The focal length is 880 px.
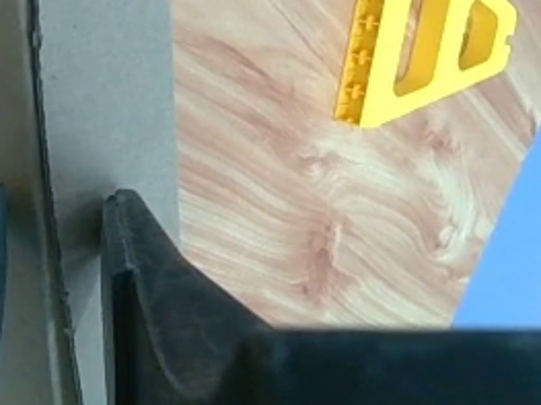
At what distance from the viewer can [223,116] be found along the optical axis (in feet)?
1.203

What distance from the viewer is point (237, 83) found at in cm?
36.8

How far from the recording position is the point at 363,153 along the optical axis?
0.454 m

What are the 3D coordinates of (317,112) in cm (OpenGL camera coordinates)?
(2.0, 4.2, -41.5)

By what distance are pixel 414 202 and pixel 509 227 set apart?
161mm

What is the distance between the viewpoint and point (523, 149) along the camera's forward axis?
0.590 metres

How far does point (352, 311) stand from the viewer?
48.9 centimetres

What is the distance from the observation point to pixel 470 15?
481 mm

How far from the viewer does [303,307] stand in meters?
0.455

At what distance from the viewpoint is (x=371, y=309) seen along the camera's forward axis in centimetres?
50.4

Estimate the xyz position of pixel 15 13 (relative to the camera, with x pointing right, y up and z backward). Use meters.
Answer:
(-0.037, 0.027, -0.123)

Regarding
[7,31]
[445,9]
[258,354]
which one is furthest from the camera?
[445,9]

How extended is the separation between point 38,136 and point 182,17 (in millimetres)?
209

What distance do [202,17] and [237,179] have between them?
7.8 cm

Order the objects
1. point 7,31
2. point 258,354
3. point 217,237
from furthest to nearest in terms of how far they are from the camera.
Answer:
point 217,237 > point 7,31 > point 258,354

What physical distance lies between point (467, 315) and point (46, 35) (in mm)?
544

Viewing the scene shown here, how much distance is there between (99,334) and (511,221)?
0.528 meters

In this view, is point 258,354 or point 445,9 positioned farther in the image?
point 445,9

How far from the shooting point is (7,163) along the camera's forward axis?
0.139 m

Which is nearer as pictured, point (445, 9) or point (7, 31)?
point (7, 31)

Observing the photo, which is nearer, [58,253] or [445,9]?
[58,253]

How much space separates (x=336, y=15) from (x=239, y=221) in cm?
10.2

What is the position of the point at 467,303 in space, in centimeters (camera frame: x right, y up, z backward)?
(12.6, -6.4, -63.9)
